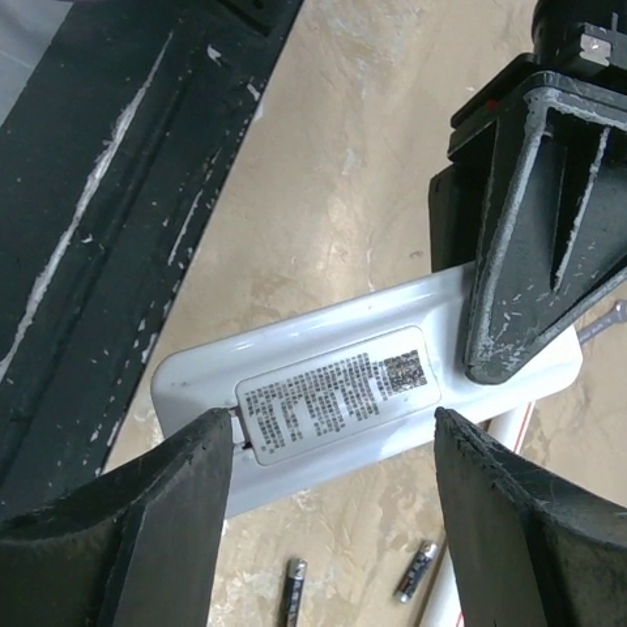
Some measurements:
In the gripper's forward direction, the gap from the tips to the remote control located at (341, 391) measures 1.4cm.
